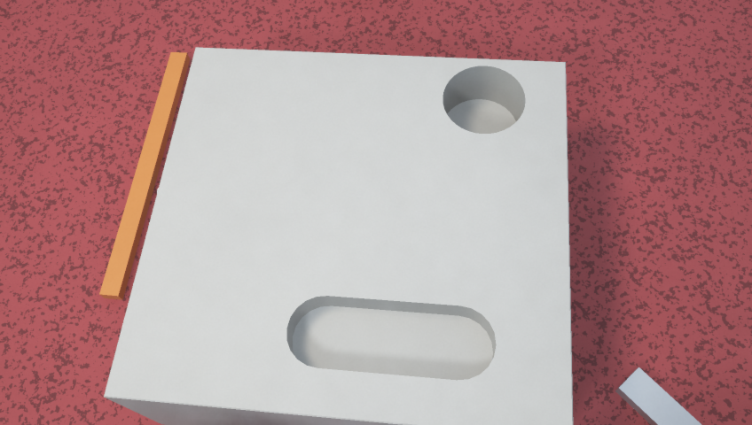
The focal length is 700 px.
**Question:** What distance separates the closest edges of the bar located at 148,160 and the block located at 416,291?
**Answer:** 3.9 cm

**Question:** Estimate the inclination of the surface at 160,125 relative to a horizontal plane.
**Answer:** 1 degree

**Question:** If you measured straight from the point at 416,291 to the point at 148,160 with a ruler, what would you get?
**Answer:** 21.9 cm

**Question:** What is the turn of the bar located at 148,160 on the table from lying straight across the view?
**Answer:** 84 degrees

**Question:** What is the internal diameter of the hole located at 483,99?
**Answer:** 4.3 cm

